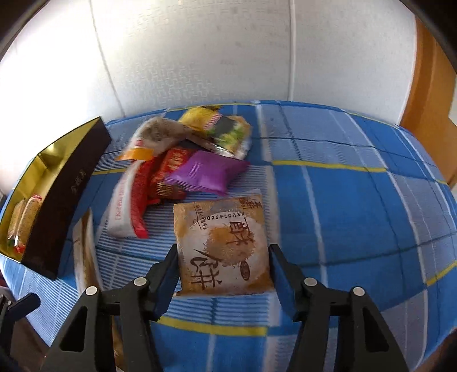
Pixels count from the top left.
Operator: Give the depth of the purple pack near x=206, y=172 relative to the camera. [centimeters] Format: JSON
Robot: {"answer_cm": 13.4}
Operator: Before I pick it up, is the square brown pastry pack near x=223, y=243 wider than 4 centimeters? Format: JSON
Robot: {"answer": true}
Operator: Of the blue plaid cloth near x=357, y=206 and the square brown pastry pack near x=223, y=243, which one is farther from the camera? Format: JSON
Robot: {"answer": "blue plaid cloth"}
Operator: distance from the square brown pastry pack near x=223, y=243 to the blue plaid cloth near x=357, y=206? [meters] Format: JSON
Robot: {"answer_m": 0.122}
